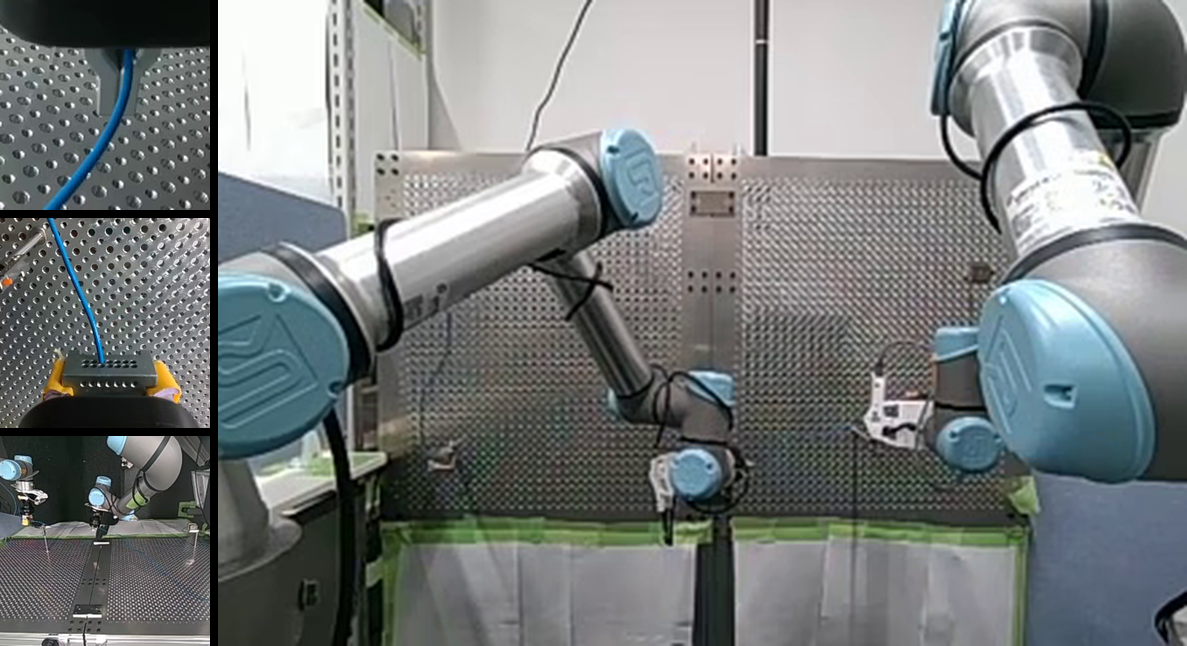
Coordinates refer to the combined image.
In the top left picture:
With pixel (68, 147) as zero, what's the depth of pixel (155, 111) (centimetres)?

5.6

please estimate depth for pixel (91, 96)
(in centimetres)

33.3

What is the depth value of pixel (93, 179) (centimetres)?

26.9

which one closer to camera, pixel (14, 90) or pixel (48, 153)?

pixel (48, 153)

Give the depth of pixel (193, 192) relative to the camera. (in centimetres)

28.6

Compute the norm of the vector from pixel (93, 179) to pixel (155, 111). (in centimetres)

9.2

